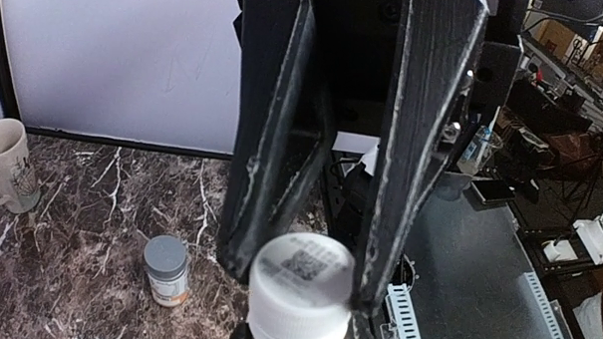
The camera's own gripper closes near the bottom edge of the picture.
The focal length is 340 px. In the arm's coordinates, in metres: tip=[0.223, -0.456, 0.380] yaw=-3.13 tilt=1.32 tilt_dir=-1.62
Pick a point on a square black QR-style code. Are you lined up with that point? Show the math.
Square black QR-style code: at (302, 264)
Spot straight below the gripper: (300, 335)
Error right in the picture ~ -0.008 m
Error up in the picture ~ 0.004 m
Picture right, in the arm's axes = (cos(yaw), sin(yaw)) = (cos(-3.13), sin(-3.13)) = (-1.000, -0.012)
Picture up, in the arm's axes = (-sin(yaw), cos(yaw)) = (0.012, -1.000)
Move = error right * picture right + error up * picture up = -0.008 * (-1.000, -0.012) + 0.004 * (0.012, -1.000) = (0.008, -0.004) m
Goal = tip + move = (0.223, -0.456) + (0.008, -0.004) = (0.231, -0.460) m
Distance to move = sqrt(0.008**2 + (-0.004)**2) = 0.009 m
Lined up (within 0.02 m)? 0.009 < 0.02, so yes
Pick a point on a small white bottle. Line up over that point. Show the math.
Small white bottle: at (299, 314)
Spot straight below the gripper: (300, 335)
Error right in the picture ~ -0.009 m
Error up in the picture ~ -0.009 m (as if seen from straight overhead; perspective puts the point's pixel above the landing spot)
Picture right, in the arm's axes = (cos(yaw), sin(yaw)) = (cos(-3.13), sin(-3.13)) = (-1.000, -0.012)
Picture up, in the arm's axes = (-sin(yaw), cos(yaw)) = (0.012, -1.000)
Move = error right * picture right + error up * picture up = -0.009 * (-1.000, -0.012) + (-0.009) * (0.012, -1.000) = (0.009, 0.009) m
Goal = tip + move = (0.223, -0.456) + (0.009, 0.009) = (0.232, -0.447) m
Distance to move = sqrt(0.009**2 + 0.009**2) = 0.013 m
Already lined up (within 0.02 m)? 0.013 < 0.02, so yes
